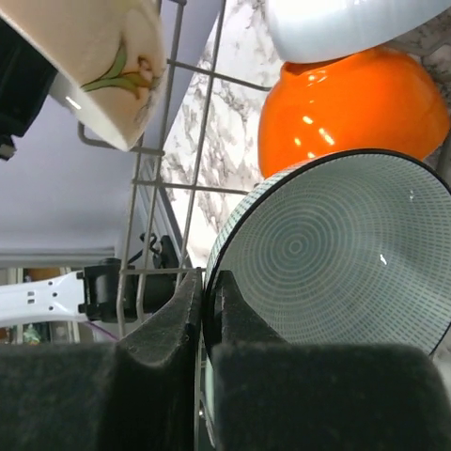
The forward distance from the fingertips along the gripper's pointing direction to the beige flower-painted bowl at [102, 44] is 8.1cm.
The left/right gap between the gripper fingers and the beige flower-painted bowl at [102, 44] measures 4.9cm left.
